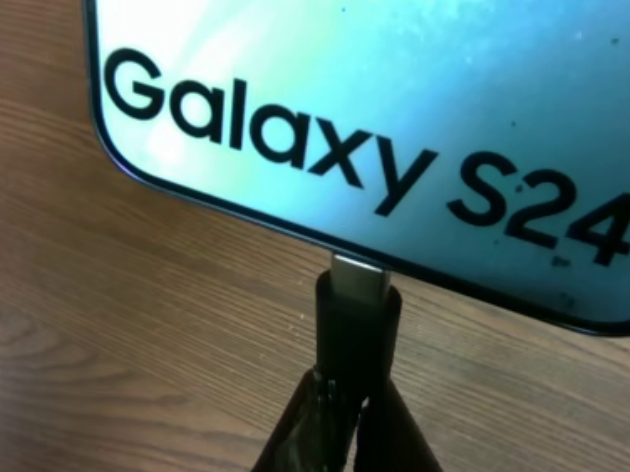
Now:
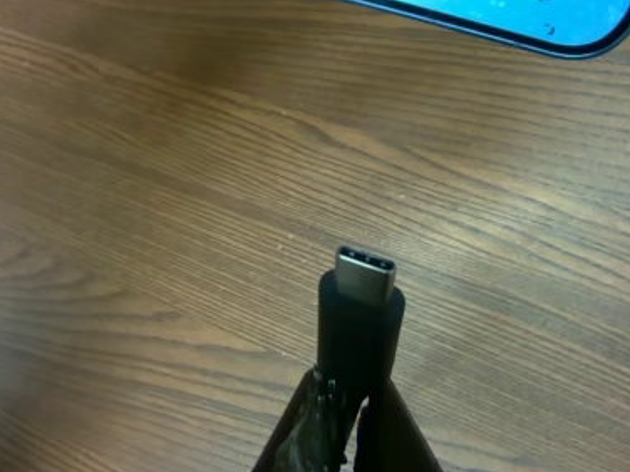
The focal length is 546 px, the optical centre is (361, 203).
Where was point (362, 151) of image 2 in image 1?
hidden
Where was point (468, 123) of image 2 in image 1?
hidden
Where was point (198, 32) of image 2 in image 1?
hidden
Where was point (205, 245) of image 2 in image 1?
[214, 325]
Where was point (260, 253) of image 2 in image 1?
[270, 334]
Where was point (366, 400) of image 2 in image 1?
on the gripper
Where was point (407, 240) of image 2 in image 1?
[423, 321]
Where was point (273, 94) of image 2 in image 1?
hidden
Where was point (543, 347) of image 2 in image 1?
[570, 439]
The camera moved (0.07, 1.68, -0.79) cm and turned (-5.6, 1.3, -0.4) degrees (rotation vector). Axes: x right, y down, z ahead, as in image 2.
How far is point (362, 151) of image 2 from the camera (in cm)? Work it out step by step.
In image 1: hidden, so can't triangulate
Depth by eye ≈ 37.4 cm
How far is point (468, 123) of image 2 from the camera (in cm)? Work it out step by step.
In image 1: hidden, so can't triangulate
Depth by eye ≈ 36.1 cm
